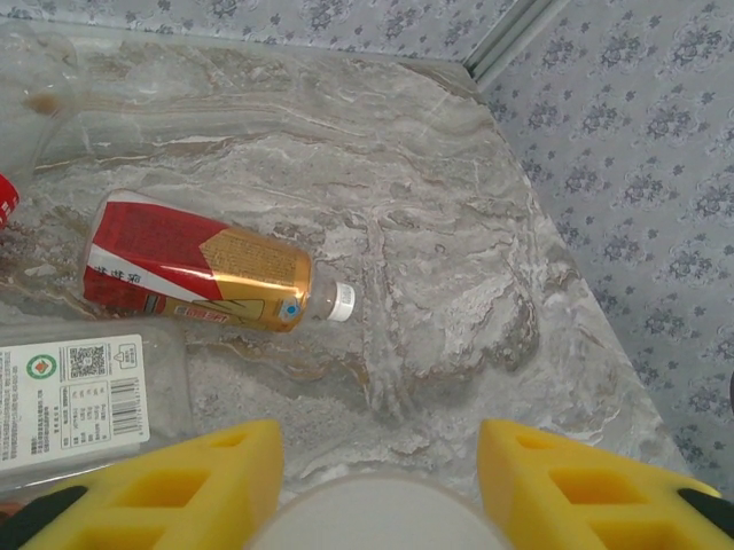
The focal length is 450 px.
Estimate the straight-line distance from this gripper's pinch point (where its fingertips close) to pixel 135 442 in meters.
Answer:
0.201

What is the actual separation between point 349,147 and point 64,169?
0.263 meters

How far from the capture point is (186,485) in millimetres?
71

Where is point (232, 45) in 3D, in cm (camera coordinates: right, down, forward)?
(-14.5, -23.8, 46.0)

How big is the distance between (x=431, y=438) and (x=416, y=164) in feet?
1.005

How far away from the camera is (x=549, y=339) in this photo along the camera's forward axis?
1.726 ft

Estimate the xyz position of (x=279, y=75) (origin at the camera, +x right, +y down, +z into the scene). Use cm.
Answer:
(-9.9, -21.4, 47.7)

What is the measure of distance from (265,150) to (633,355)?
1.912 feet

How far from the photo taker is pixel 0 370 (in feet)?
0.727

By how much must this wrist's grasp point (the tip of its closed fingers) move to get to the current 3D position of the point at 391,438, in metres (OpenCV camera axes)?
(0.014, 0.100, 0.280)

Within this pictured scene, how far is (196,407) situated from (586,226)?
1.934ft

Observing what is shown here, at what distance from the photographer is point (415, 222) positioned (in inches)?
19.29

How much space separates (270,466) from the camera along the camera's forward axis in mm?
85

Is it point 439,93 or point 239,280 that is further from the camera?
point 439,93

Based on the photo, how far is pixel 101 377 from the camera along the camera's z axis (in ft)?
0.795

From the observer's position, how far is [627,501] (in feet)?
0.208

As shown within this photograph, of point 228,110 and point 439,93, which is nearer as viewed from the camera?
point 228,110

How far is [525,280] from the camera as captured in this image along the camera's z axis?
54.8cm

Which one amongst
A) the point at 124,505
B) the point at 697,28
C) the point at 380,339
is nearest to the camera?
the point at 124,505

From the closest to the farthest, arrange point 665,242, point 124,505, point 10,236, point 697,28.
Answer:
point 124,505
point 10,236
point 697,28
point 665,242

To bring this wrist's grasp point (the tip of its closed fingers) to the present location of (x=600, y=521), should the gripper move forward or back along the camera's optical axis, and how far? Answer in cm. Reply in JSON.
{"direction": "back", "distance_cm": 3.7}

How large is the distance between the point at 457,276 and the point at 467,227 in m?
0.074

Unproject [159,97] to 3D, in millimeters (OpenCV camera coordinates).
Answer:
(-186, -156, 391)

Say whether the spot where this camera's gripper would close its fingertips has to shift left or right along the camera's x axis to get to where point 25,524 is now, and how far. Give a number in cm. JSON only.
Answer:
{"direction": "left", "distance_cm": 4.4}

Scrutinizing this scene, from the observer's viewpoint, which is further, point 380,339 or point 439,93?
point 439,93

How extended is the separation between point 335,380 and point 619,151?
0.506 meters

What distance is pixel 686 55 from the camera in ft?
1.729
